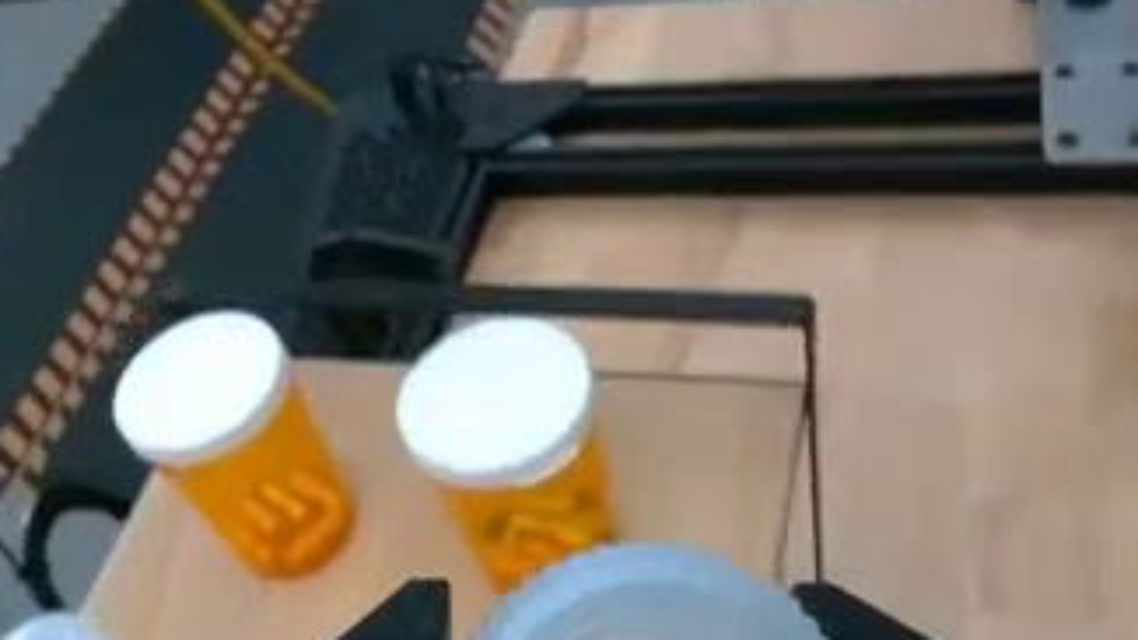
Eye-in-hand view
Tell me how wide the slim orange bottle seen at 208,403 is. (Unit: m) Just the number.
0.039

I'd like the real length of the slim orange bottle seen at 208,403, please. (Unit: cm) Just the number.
7.4

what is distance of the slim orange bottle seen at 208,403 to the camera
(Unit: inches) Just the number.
10.8

